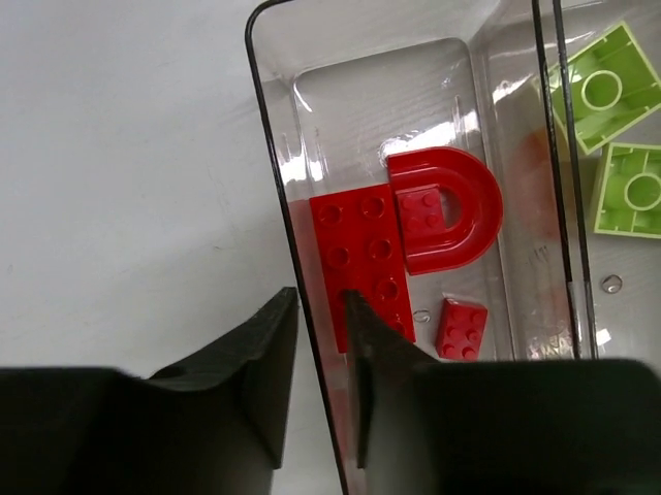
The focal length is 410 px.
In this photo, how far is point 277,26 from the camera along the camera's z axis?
163 mm

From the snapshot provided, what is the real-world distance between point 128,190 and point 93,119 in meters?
0.03

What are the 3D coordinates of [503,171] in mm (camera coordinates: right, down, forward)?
(69, -33, 162)

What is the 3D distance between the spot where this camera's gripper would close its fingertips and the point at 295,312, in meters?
0.01

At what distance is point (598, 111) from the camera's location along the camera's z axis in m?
0.15

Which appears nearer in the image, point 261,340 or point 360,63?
point 261,340

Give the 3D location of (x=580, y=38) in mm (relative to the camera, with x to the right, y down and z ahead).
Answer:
(95, -82, 153)

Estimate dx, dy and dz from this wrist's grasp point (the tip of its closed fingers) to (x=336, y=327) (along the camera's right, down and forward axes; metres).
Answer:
(0.007, 0.014, 0.014)

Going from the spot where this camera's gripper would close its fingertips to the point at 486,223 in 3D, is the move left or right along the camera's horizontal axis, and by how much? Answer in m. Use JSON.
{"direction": "right", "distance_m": 0.067}

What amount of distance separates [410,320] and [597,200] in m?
0.09

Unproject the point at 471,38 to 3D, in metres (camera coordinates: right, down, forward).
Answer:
(0.054, -0.084, 0.157)

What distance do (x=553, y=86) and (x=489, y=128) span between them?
0.03m

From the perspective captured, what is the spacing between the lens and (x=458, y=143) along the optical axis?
163 millimetres

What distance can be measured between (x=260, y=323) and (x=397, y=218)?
77 mm

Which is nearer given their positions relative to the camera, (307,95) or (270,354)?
(270,354)

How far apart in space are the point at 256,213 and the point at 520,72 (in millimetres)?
121

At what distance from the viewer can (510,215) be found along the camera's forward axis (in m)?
0.16

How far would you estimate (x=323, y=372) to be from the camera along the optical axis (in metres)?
0.18

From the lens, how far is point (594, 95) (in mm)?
153

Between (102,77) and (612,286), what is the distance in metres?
0.23

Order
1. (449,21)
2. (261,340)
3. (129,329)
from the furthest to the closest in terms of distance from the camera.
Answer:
(129,329) > (449,21) > (261,340)

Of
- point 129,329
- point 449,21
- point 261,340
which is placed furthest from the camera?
point 129,329

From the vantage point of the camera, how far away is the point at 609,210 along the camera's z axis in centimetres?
15.5

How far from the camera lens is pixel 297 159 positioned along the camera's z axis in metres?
0.17

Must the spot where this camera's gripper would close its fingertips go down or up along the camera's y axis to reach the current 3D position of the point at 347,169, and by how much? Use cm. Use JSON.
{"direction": "up", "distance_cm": 5.1}

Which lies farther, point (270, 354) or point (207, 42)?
point (207, 42)

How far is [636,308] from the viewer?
6.52 inches
